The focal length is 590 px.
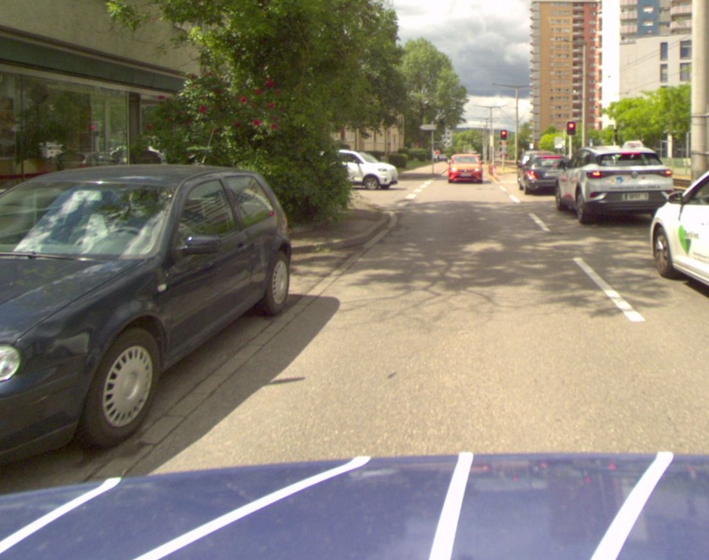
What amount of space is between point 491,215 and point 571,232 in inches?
150

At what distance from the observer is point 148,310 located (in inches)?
153

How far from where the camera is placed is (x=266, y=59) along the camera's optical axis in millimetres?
11256

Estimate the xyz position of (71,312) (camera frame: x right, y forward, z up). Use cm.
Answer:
(-148, 365, -13)

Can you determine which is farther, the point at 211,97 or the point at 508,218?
the point at 508,218

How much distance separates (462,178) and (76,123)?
59.5ft

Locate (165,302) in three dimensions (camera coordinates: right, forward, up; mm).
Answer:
(-1134, 4134, -106)

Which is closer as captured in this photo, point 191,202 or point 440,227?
point 191,202

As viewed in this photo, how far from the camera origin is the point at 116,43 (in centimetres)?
1290

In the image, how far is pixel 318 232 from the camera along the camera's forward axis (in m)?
11.5

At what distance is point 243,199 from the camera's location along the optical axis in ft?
18.6

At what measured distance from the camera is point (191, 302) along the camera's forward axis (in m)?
4.33

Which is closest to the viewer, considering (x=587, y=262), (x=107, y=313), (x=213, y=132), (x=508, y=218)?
(x=107, y=313)

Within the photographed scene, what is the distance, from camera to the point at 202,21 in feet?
31.8

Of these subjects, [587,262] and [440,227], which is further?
[440,227]

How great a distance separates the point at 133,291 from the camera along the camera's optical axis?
389 cm

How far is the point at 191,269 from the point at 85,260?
5.13 ft

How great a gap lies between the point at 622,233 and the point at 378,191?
1342cm

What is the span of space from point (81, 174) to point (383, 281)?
897 cm

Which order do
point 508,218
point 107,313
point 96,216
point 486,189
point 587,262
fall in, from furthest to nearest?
point 486,189
point 508,218
point 587,262
point 96,216
point 107,313

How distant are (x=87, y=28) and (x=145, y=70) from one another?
2499mm

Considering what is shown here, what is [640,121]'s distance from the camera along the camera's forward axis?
52.7 meters

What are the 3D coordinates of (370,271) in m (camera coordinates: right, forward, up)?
(0.30, 8.69, 0.15)
